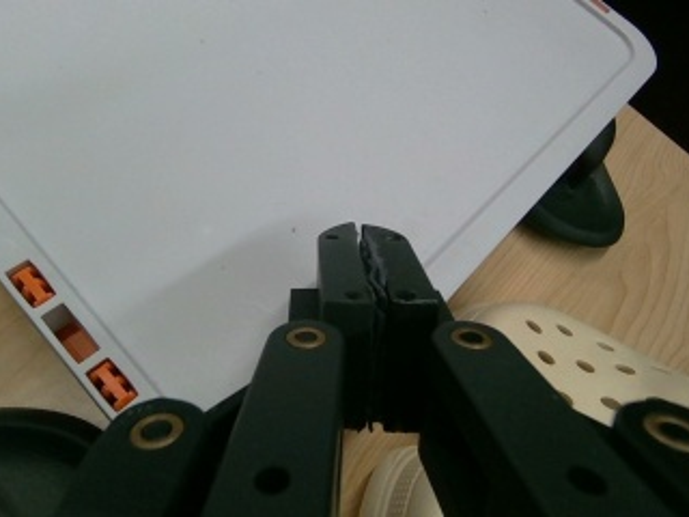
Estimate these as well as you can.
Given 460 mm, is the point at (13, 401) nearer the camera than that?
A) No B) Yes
B) Yes
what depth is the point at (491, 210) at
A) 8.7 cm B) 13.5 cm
B) 13.5 cm
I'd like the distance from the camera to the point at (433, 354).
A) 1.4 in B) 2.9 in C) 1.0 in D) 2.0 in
B) 2.9 in
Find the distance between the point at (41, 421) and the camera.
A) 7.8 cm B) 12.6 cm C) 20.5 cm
C) 20.5 cm
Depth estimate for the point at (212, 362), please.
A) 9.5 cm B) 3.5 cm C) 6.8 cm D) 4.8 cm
A) 9.5 cm
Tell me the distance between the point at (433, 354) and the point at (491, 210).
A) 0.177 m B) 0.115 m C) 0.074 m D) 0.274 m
C) 0.074 m
